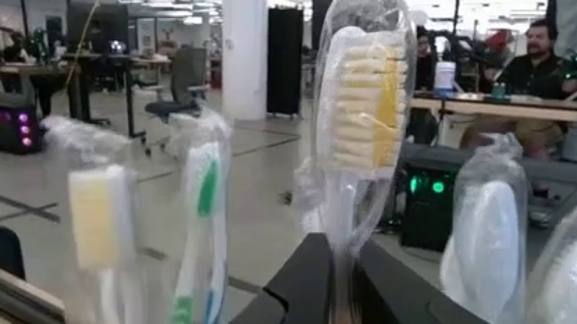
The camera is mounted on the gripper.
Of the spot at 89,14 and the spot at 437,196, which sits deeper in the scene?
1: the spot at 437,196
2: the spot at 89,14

2: the spot at 89,14

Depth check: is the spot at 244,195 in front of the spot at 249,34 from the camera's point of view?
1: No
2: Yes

2: Yes

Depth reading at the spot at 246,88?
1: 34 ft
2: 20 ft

2: 20 ft

